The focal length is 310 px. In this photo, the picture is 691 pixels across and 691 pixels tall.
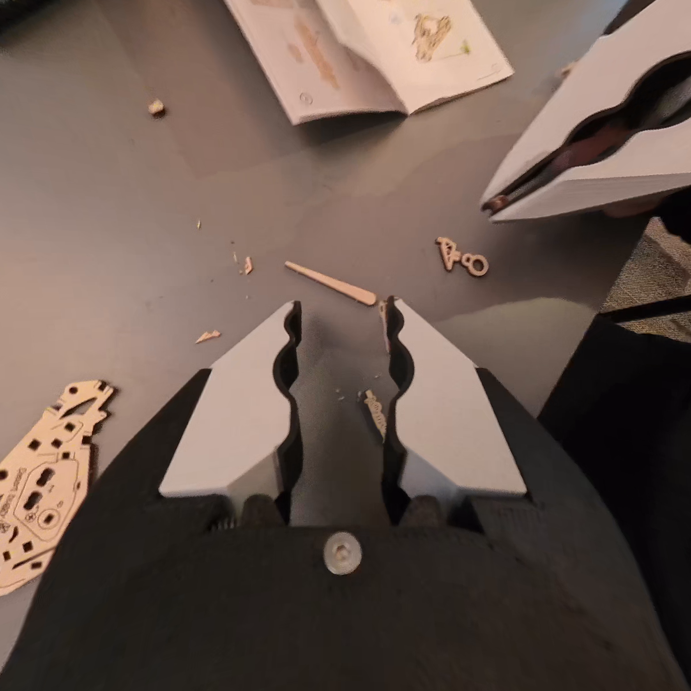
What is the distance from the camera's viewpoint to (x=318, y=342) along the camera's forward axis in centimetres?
17.0

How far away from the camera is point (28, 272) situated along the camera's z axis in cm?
14.7

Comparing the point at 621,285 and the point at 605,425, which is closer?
the point at 605,425

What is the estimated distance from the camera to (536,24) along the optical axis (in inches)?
8.87

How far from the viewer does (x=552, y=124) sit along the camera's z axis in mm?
111

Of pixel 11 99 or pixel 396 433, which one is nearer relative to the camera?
pixel 396 433

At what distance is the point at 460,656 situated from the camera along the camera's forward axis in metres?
0.041

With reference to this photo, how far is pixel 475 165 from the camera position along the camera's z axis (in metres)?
0.202

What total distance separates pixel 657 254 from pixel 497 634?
1613 millimetres

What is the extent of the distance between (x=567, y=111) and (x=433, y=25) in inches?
6.46

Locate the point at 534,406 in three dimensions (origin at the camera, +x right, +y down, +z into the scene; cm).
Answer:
(11.3, 3.6, 19.1)

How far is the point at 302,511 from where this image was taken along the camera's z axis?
16.0 centimetres

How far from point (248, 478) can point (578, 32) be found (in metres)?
0.373

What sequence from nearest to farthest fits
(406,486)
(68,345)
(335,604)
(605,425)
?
(335,604) < (406,486) < (68,345) < (605,425)

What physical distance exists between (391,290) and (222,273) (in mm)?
93

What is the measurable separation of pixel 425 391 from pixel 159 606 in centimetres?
6.6

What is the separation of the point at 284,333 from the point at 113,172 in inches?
5.50

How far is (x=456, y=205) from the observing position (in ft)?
0.643

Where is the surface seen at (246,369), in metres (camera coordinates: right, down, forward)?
(-0.029, 0.007, 0.092)

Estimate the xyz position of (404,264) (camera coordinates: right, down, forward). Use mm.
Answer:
(35, -48, 185)

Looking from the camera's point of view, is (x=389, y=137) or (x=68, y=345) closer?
(x=68, y=345)

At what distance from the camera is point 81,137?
0.515 ft

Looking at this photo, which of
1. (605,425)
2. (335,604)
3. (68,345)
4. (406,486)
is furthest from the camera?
(605,425)
